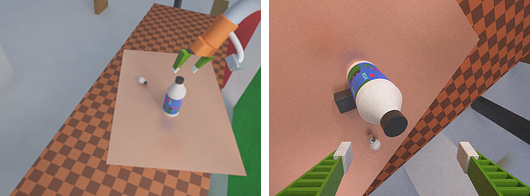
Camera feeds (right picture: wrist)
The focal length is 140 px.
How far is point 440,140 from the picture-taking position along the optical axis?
5.691 feet

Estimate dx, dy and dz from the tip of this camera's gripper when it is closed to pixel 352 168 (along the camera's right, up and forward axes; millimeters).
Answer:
(-141, -152, 274)

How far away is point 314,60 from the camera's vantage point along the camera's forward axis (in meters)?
0.25

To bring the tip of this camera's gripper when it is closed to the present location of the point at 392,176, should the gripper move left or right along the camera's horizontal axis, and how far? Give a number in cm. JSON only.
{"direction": "left", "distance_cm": 10.2}

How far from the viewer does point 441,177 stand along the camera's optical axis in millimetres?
1484

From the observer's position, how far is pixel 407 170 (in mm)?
1720

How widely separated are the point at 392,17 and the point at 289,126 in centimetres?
29.1

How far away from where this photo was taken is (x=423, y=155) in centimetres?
173.0

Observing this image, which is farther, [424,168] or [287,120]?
[424,168]

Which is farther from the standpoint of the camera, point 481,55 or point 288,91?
point 481,55

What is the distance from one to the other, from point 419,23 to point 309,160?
15.67 inches

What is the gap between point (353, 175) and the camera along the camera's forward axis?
424mm

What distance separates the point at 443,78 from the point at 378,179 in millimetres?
400

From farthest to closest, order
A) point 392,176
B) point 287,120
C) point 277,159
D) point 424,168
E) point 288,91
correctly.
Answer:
point 392,176 → point 424,168 → point 277,159 → point 287,120 → point 288,91

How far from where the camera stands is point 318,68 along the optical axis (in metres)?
0.26

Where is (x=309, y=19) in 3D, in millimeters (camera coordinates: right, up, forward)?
(-138, 121, 220)

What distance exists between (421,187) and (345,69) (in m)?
1.64

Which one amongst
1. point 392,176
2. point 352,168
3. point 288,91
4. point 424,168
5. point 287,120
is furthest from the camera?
point 392,176

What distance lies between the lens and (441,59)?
367mm

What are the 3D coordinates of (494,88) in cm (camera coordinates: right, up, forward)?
(132.7, 13.5, 200.7)

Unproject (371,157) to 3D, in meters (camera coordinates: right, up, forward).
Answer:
(-0.084, -0.174, 0.422)

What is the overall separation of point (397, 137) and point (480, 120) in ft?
7.47

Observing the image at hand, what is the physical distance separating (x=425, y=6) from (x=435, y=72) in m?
0.15

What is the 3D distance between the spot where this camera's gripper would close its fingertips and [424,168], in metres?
1.70

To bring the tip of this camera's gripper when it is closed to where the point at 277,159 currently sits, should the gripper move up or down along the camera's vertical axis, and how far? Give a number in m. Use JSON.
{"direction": "down", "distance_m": 0.080}

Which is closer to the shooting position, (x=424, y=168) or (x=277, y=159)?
(x=277, y=159)

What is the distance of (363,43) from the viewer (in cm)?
26.8
